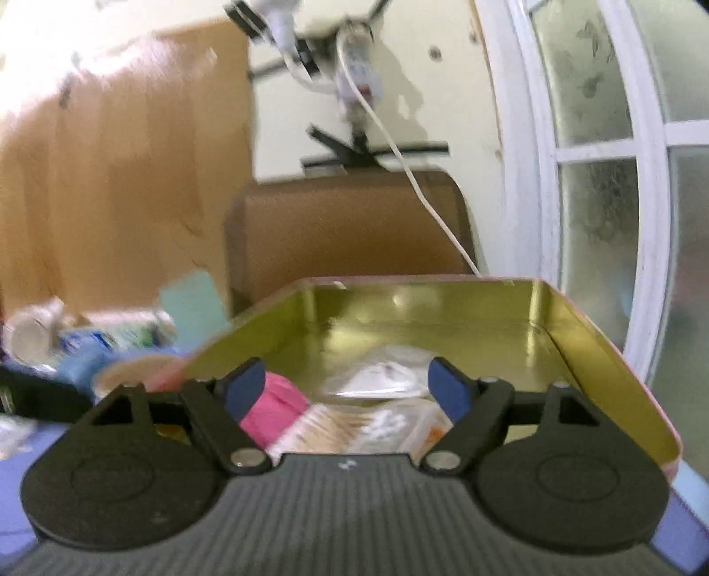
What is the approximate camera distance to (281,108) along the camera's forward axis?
0.45m

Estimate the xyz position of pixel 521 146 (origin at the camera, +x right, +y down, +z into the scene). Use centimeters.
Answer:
(28.8, -22.3, 45.3)

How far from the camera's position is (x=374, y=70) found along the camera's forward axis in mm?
447

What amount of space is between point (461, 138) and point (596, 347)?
0.41 m

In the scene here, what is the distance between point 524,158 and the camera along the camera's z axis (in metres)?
0.46

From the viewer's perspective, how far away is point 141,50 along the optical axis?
0.39 m

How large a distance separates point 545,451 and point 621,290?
1.321 feet

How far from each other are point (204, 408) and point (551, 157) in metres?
0.54

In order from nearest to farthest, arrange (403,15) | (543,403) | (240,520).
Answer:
(240,520) → (543,403) → (403,15)

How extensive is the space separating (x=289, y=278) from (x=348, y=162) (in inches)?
7.57

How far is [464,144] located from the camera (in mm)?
482

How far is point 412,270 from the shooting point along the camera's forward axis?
470 mm

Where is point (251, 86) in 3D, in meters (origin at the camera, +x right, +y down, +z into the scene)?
(-0.148, -0.307, 0.434)

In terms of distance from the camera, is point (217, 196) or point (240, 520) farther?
point (217, 196)

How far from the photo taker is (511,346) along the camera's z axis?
32.4cm

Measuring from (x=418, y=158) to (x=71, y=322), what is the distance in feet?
2.31

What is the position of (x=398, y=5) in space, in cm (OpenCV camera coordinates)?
(9.2, -48.8, 41.9)

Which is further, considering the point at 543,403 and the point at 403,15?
the point at 403,15

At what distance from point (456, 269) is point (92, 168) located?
0.65 m

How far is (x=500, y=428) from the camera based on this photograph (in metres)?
0.07

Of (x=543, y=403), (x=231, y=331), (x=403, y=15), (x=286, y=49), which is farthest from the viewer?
(x=403, y=15)

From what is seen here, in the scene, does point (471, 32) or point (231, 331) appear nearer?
point (231, 331)

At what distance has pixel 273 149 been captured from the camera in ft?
1.53
